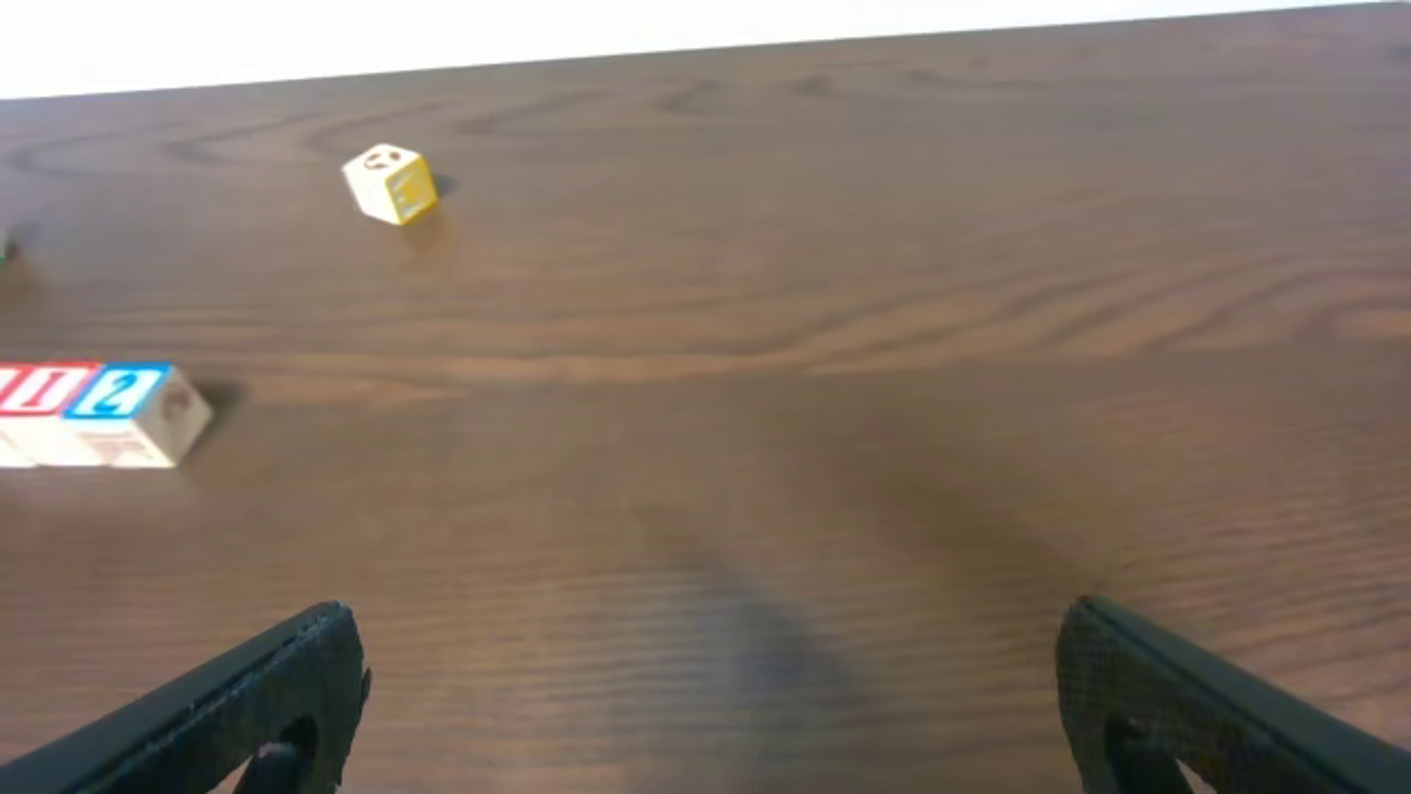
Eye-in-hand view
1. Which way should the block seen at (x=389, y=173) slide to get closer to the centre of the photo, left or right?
right
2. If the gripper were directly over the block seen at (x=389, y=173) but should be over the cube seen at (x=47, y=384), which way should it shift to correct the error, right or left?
left
